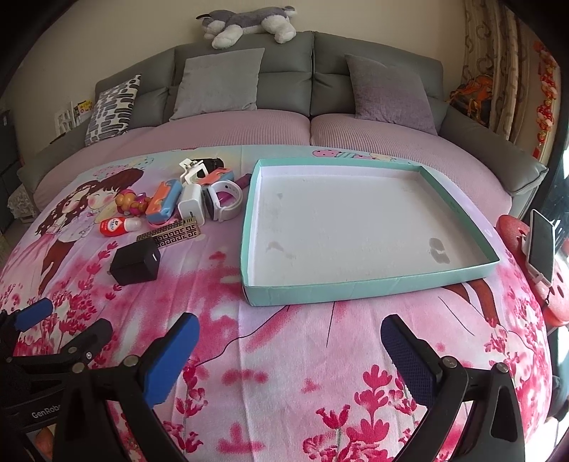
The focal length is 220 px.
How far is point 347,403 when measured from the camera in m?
0.120

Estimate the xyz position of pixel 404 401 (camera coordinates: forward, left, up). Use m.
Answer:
(0.116, -0.085, -0.110)

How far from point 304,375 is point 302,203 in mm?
207

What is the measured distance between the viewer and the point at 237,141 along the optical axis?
50.6cm

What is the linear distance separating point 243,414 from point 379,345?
0.373 ft

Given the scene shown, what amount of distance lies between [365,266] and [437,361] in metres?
0.149

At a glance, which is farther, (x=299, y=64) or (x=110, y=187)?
(x=299, y=64)

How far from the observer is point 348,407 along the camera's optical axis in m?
0.118

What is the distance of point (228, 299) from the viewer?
0.181 metres

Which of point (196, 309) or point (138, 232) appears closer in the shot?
point (196, 309)

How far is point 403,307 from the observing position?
17.3 centimetres

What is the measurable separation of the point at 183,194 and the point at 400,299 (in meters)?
0.264

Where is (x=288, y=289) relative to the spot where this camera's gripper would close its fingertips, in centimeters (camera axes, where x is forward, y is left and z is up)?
(3.4, 0.1, 0.8)

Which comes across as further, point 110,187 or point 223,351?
point 110,187

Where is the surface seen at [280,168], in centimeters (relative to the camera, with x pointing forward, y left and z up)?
(32.3, 1.3, 12.8)

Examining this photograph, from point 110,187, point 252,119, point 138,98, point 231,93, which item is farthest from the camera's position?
point 138,98

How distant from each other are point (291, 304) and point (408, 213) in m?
0.209

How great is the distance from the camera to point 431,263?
208mm

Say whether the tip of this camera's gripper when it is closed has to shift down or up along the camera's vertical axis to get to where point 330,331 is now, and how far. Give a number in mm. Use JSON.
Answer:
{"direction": "down", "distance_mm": 26}

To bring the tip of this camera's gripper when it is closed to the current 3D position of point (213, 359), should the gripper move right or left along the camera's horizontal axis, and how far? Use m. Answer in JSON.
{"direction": "left", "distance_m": 0.057}

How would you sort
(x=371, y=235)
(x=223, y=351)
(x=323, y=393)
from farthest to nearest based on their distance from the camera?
(x=371, y=235), (x=223, y=351), (x=323, y=393)

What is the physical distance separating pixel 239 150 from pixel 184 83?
73.5 cm

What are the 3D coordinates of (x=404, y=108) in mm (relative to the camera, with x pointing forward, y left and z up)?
(684, -491, 607)

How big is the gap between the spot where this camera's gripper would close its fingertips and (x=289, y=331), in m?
0.042

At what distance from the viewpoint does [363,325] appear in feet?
0.540

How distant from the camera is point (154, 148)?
1.670 ft

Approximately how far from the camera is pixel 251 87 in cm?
74.2
